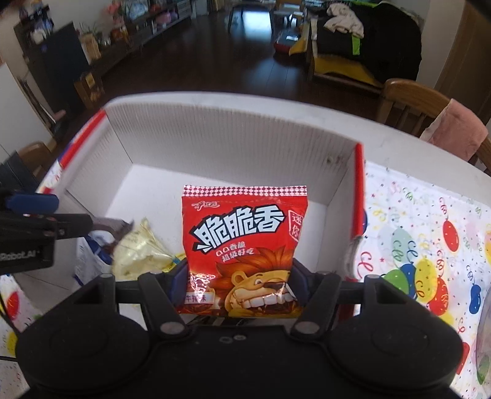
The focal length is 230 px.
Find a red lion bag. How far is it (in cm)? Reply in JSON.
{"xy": [241, 234], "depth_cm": 12.7}
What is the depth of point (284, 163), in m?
0.224
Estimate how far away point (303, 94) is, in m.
1.539
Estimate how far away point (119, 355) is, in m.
0.041
